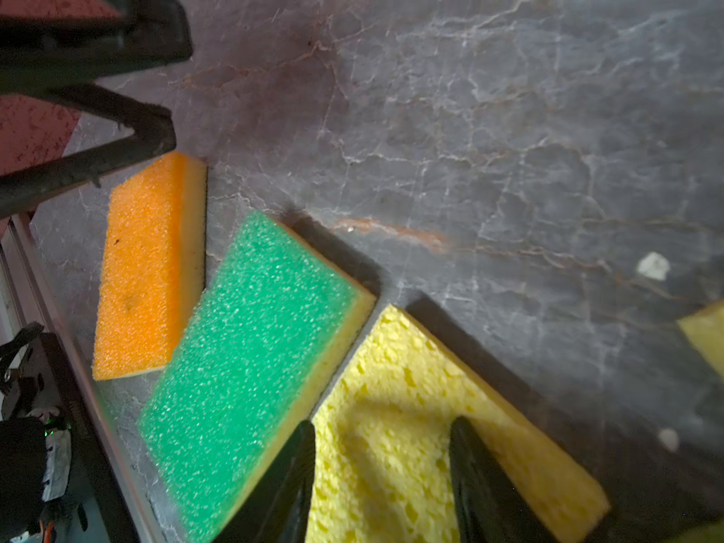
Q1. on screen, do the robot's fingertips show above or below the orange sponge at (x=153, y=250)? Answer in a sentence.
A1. In the shot, the robot's fingertips are below the orange sponge at (x=153, y=250).

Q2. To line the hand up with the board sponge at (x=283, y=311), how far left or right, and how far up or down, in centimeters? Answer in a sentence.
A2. In the wrist camera view, aligning the jaws with the board sponge at (x=283, y=311) takes a move of 3.6 cm to the left and 1.7 cm up.

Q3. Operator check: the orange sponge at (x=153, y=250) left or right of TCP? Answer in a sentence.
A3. Relative to my fingers, the orange sponge at (x=153, y=250) is on my left.

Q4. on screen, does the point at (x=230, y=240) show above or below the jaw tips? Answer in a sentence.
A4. In the image, the point at (x=230, y=240) is above the jaw tips.

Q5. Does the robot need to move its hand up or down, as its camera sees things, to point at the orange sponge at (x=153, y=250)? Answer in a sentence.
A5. From the wrist cam's viewpoint, getting the tool on the orange sponge at (x=153, y=250) means going up.

